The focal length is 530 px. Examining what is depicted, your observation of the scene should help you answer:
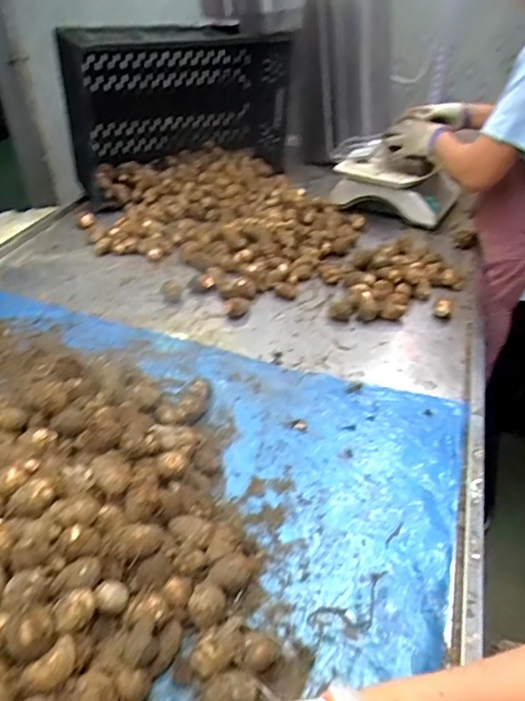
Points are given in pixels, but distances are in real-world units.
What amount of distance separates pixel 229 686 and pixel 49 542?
0.240m

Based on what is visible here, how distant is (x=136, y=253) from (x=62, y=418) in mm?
598

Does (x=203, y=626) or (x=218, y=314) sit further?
(x=218, y=314)

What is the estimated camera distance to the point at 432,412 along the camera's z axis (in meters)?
0.831

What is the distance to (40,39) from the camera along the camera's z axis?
189.8 cm

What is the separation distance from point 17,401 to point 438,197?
1049 mm

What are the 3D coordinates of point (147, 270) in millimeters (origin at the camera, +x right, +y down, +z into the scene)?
(-248, -172, 1146)

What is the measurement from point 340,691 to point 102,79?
4.805ft

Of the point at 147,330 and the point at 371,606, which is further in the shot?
the point at 147,330

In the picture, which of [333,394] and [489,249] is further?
[489,249]

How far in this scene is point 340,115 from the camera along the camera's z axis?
154.3 centimetres

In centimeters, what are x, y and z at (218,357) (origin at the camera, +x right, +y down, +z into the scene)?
(-7.8, 1.3, 94.2)

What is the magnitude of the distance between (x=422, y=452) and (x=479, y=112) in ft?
2.431

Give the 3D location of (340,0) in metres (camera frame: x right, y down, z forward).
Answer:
(0.191, -0.858, 1.308)

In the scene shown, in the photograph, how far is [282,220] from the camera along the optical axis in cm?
124.7

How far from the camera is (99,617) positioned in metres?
0.544

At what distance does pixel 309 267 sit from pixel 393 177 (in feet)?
0.965

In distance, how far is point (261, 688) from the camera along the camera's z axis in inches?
19.80

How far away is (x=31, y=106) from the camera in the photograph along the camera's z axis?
6.684ft

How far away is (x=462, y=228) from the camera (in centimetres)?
120.2

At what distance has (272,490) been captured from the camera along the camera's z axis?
0.728 meters

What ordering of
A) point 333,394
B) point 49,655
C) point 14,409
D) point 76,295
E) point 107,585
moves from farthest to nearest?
point 76,295 > point 333,394 > point 14,409 > point 107,585 > point 49,655

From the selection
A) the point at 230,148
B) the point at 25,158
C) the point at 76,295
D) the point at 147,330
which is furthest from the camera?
the point at 25,158
